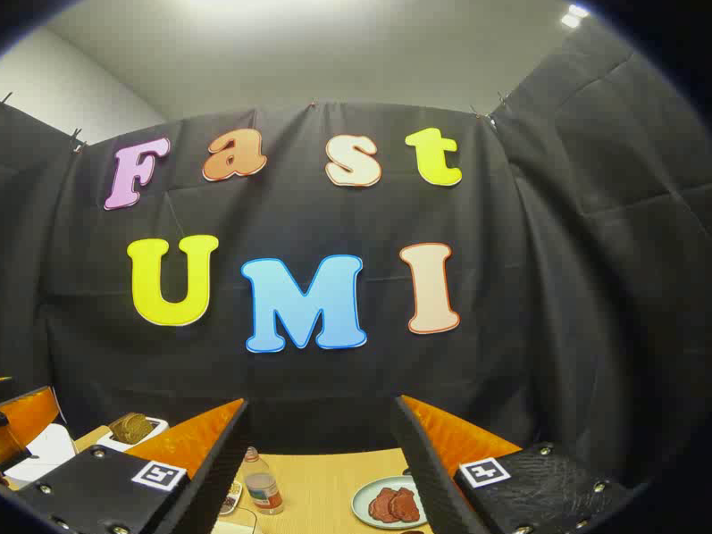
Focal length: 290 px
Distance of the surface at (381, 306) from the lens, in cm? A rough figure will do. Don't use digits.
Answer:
Eighty-four centimetres.
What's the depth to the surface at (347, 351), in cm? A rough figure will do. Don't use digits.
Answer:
Seventy-nine centimetres.
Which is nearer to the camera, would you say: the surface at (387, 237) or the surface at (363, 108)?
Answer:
The surface at (387, 237).
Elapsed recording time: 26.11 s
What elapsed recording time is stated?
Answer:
The stated elapsed recording time is 26.11 seconds.
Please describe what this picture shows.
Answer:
A two-fingered gripper with orange and black jaws is positioned before a wooden table holding a bottle and a plate of food, with colourful letters spelling "Fast UMI" on a black curtain behind it.
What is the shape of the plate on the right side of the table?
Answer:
Round or oval
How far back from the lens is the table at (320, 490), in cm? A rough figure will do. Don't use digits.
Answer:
Forty-six centimetres.
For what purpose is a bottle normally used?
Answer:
Holding liquids
